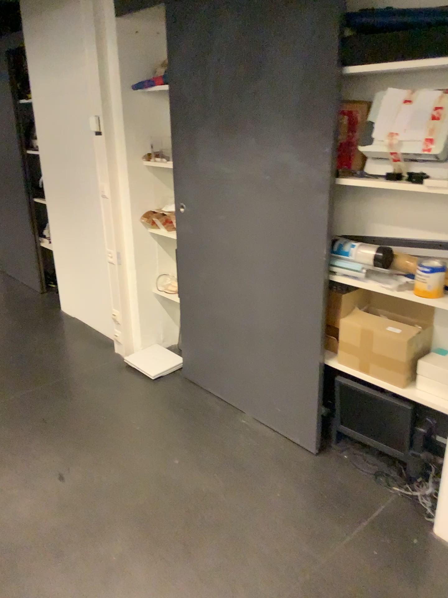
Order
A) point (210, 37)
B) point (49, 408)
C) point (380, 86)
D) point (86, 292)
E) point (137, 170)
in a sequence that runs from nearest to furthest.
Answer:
point (380, 86) < point (210, 37) < point (49, 408) < point (137, 170) < point (86, 292)

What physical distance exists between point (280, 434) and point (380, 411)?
1.79 feet

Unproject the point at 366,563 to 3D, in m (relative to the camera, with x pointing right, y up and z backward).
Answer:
(0.51, -0.96, -1.76)

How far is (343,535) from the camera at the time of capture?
1879mm

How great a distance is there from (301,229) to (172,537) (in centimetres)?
131

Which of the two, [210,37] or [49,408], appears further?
[49,408]

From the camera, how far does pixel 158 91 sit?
2.82 metres

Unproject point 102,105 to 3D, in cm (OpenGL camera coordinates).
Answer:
(-71, 111, -293)

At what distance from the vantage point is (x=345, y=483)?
2.15 meters

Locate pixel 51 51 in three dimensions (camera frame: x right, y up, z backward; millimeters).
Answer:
(-1131, 1587, -3262)

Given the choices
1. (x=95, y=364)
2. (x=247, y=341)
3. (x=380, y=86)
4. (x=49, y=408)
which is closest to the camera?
(x=380, y=86)

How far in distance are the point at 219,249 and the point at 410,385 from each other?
3.60 ft

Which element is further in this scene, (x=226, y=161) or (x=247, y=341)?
(x=247, y=341)

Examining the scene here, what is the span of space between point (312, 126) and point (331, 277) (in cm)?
63

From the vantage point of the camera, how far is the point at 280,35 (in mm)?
1912

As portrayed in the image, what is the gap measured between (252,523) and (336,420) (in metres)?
0.65

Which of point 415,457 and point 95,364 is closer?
point 415,457

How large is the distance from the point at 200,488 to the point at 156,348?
4.44ft

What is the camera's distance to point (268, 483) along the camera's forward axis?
2152 mm

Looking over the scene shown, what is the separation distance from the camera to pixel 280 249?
218cm

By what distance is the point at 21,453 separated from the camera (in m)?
2.36

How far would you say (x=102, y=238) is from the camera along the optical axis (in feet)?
10.9

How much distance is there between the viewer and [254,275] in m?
2.35
